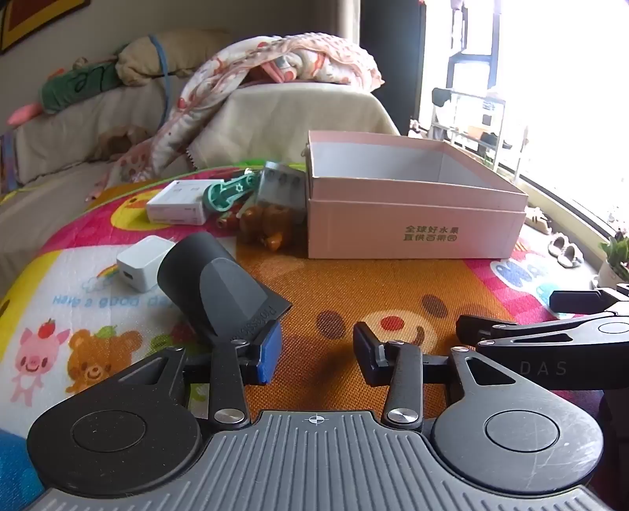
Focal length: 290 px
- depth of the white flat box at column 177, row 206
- 270 millimetres.
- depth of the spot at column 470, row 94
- 1871 millimetres.
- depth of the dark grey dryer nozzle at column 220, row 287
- 158 millimetres.
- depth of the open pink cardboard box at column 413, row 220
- 222 millimetres.
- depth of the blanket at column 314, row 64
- 440 millimetres.
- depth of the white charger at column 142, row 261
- 187 millimetres.
